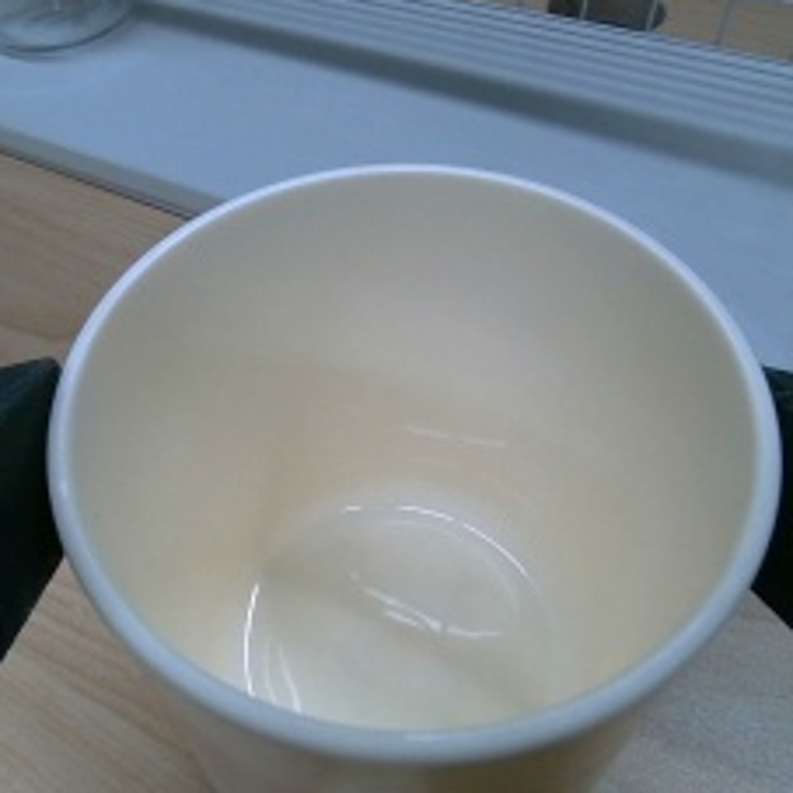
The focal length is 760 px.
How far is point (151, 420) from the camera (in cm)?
9.9
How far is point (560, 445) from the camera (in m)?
0.12
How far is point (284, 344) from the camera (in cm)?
12.1
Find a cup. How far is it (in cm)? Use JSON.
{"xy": [417, 434], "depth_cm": 14.1}
